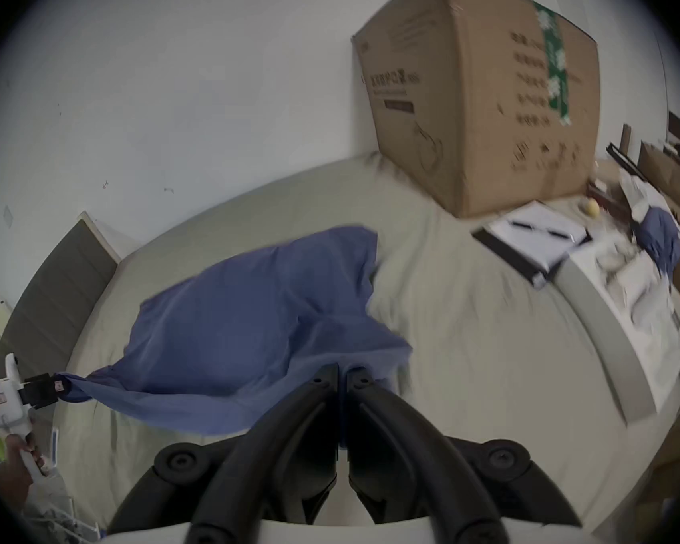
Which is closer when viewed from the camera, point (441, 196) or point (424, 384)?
point (424, 384)

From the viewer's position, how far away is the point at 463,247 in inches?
14.24

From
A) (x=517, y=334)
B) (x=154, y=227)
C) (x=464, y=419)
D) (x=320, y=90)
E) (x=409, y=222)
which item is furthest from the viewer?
(x=154, y=227)

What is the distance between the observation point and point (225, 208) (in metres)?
0.798

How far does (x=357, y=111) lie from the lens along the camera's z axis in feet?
2.456

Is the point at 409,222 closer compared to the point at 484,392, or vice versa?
the point at 484,392

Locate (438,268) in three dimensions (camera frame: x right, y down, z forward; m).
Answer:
(0.158, -0.005, 0.343)

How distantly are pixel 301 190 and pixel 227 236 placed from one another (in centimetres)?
27.6

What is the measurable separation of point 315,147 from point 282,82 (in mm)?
300

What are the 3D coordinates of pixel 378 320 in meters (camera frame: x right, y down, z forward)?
(0.053, 0.067, 0.304)

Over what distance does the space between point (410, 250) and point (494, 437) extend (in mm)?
314

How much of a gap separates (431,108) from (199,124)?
2.691ft

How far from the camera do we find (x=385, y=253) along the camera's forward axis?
1.300 ft

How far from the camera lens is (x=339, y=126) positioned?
0.779 meters

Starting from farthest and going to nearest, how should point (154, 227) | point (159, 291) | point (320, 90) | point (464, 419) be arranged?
point (154, 227)
point (320, 90)
point (159, 291)
point (464, 419)

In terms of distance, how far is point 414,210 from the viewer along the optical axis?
1.560 ft

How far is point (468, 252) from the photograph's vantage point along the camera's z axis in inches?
13.78

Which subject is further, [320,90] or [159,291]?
[320,90]

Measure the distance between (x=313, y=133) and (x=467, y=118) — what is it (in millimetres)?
662

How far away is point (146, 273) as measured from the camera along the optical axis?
63.0cm

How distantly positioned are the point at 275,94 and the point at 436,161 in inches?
25.45

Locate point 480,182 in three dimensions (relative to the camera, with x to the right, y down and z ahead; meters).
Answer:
(0.270, -0.172, 0.362)

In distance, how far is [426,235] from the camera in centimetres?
40.6
